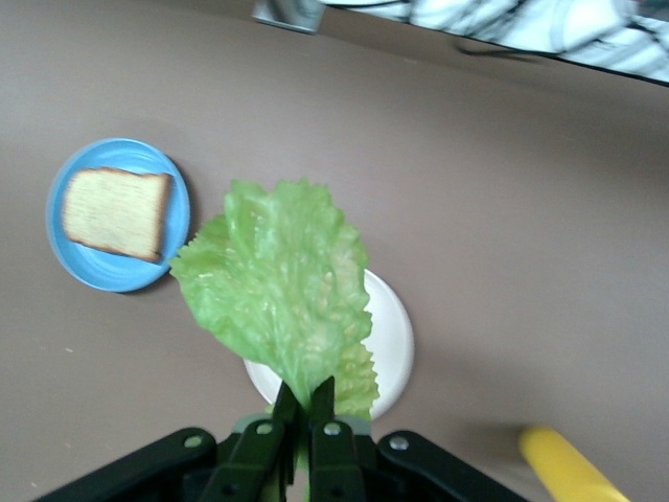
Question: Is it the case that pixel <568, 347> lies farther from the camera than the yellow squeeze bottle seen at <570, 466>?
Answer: yes

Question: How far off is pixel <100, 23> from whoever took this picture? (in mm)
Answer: 558

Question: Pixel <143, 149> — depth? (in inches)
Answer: 20.1

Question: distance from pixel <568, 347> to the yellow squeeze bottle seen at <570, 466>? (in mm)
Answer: 131

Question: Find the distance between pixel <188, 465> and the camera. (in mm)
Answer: 103

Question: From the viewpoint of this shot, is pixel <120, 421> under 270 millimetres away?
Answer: no

